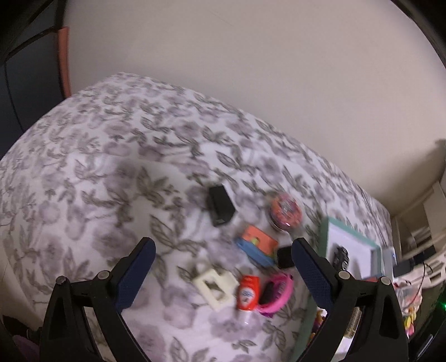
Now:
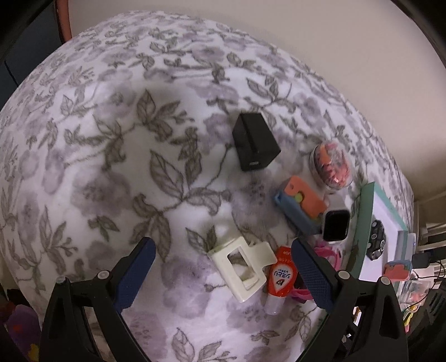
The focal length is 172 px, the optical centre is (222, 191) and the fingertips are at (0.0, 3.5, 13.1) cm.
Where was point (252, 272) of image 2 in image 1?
[224, 294]
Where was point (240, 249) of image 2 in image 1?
[213, 277]
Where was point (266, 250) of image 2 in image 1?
[231, 278]
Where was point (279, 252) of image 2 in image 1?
[244, 279]
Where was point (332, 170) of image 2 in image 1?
[283, 217]
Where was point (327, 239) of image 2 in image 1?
[281, 267]
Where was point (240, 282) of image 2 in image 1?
[215, 300]
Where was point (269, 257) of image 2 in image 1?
[233, 282]
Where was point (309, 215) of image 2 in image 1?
[264, 253]
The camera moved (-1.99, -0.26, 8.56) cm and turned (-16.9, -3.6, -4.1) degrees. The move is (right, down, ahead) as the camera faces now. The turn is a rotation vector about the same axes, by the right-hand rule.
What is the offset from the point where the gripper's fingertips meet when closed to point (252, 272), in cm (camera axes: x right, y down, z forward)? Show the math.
In image 1: (224, 294)
Lens distortion: too large to triangulate
Estimated depth ~ 14.2 cm
Right of the camera ~ 2.7 cm
Down from the camera ~ 7.4 cm
From the fingertips = (right, down, depth) - fingertips = (2.7, 7.4, 14.2) - (0.0, 3.5, 13.1) = (2.7, 3.9, 1.1) cm
Between the fingers? no
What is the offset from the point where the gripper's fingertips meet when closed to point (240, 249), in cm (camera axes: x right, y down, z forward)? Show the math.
In image 1: (213, 277)
Lens distortion: too large to triangulate
Estimated depth ~ 14.2 cm
Right of the camera ~ 1.6 cm
Down from the camera ~ 5.0 cm
From the fingertips = (right, down, depth) - fingertips = (1.6, 5.0, 14.2) - (0.0, 3.5, 13.1) = (1.6, 1.5, 1.1) cm
Between the fingers? maybe
